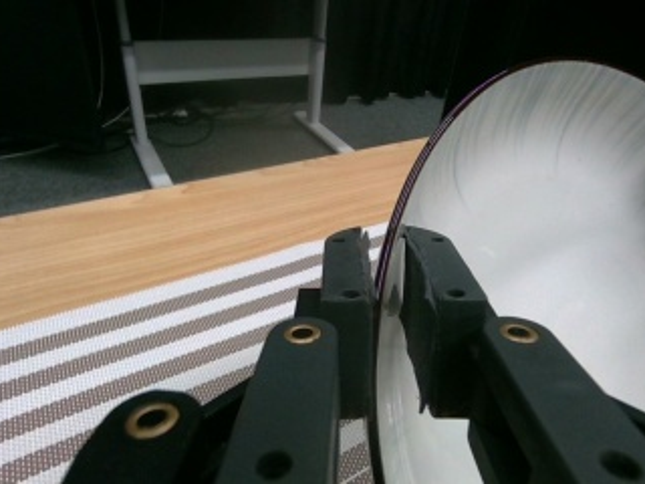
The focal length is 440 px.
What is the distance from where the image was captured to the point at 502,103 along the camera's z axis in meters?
0.125

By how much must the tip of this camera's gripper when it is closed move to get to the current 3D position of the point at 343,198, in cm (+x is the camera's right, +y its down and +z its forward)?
(0.5, -4.6, 27.8)

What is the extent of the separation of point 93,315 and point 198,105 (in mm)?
1965

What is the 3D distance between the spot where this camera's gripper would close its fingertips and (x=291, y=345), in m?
0.049

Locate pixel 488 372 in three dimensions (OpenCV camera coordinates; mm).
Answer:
(25, 19, 64)

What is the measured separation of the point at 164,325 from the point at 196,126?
1.790 m

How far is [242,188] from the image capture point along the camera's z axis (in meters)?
0.388

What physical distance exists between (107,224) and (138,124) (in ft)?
4.729

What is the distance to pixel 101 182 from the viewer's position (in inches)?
59.36

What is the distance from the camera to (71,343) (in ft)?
0.808

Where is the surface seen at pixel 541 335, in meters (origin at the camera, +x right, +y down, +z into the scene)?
(0.034, 0.015, 0.067)

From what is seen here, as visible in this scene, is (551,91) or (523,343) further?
(551,91)

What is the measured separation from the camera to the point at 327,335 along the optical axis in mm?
71

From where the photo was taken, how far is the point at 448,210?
0.126m

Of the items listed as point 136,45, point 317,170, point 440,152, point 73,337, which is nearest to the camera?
point 440,152

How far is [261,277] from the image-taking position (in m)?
0.302

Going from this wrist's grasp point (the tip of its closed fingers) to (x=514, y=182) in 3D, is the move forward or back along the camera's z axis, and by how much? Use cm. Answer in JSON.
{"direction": "forward", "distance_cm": 2.9}

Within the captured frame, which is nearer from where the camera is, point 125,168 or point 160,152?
point 125,168

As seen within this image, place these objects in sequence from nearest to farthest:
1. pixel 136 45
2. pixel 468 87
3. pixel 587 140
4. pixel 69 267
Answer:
1. pixel 587 140
2. pixel 69 267
3. pixel 468 87
4. pixel 136 45

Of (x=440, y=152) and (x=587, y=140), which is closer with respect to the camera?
(x=440, y=152)

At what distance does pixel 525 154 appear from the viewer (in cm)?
14.0

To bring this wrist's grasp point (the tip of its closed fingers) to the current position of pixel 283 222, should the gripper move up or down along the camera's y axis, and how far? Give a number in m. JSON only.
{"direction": "up", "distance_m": 0.023}

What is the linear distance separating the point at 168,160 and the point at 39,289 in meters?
1.479

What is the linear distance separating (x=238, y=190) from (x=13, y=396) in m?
0.220

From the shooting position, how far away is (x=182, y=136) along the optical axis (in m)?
1.815

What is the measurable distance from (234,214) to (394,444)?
288mm

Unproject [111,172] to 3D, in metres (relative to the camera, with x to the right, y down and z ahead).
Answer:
(-0.738, -0.244, 1.566)
